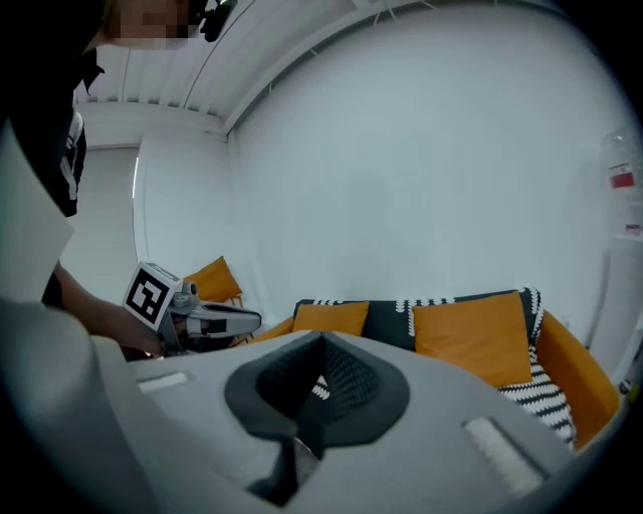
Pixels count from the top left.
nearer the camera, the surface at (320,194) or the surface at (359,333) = surface at (359,333)
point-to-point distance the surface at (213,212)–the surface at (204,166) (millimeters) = 550
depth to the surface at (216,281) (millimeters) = 1161
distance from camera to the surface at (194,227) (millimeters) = 1109
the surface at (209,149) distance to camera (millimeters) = 1241
